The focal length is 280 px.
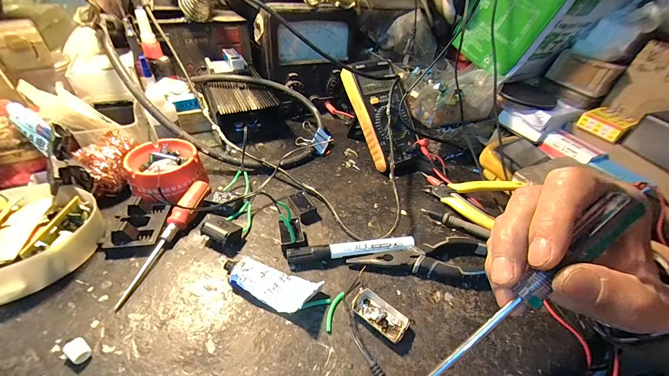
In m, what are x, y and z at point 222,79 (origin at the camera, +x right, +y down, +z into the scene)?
(-0.191, -0.185, 0.482)

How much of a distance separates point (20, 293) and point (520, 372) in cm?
42.4

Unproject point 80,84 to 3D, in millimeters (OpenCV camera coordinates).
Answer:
(-361, -147, 403)

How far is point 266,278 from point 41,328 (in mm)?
178

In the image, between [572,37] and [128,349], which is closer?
[128,349]

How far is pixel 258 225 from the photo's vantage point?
1.098 ft

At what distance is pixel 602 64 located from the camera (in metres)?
0.41

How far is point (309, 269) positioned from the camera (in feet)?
0.96

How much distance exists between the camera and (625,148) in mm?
389

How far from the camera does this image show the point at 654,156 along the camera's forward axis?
36.8 cm

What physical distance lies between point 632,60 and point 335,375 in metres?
0.56

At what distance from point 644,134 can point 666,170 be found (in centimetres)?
5.2

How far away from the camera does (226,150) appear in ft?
1.46

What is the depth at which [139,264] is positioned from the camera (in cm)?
28.1

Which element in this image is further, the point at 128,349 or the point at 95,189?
the point at 95,189

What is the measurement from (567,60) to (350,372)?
0.53 m

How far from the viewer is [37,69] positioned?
41.1 centimetres

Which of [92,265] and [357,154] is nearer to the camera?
[92,265]

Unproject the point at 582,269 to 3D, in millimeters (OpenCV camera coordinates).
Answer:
(116, 38, 133)

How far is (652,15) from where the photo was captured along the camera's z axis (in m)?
0.34

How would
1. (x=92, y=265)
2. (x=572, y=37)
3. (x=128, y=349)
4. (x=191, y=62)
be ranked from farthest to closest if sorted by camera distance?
(x=191, y=62)
(x=572, y=37)
(x=92, y=265)
(x=128, y=349)

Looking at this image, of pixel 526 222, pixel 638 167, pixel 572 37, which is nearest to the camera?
pixel 526 222

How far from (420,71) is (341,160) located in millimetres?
203
